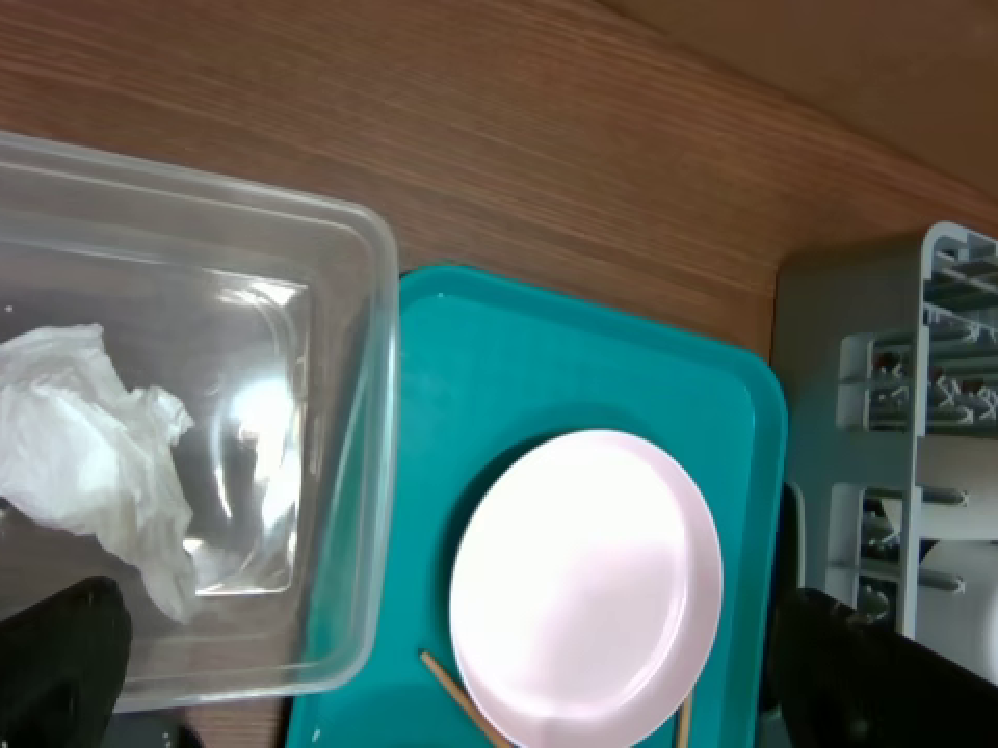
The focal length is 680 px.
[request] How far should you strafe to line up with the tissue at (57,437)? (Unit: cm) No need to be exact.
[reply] 15 to the left
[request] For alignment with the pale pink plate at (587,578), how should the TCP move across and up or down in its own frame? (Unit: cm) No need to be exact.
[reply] 8 to the right, 22 down
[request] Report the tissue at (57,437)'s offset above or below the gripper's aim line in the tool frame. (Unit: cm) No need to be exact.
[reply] 6 down
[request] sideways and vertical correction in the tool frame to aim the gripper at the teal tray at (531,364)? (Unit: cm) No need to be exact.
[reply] 5 to the right, 10 down
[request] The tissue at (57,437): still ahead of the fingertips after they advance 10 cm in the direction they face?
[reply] yes
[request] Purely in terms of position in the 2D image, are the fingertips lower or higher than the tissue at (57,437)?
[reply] lower
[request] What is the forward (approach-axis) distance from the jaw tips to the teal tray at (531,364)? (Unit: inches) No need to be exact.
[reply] 12
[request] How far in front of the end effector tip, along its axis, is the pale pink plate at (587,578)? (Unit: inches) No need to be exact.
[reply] 10
